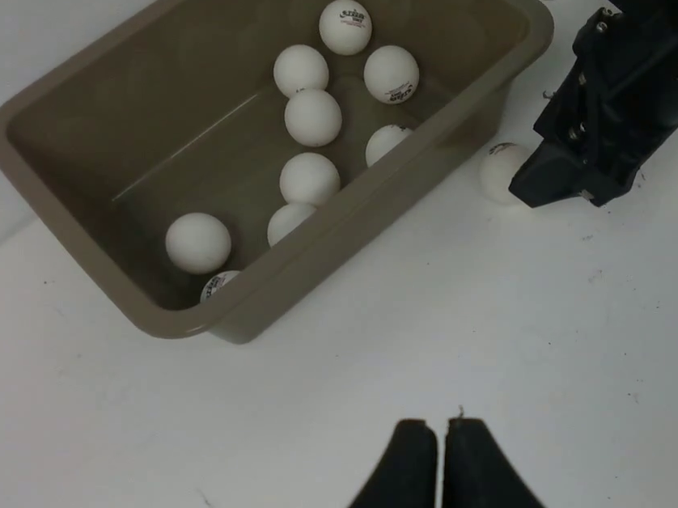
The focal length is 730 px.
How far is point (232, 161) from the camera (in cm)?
54.0
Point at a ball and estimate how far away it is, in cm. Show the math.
Location: (498, 172)
Edges: (494, 201), (508, 142)
Apparent size = √((508 - 494)² + (201 - 142)²) = 61 px
Real size ≈ 3.8 cm
Depth = focal length × real size / apparent size = 730 × 3.8 / 61 = 45.5 cm
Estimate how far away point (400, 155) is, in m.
0.401
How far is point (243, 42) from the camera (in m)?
0.536
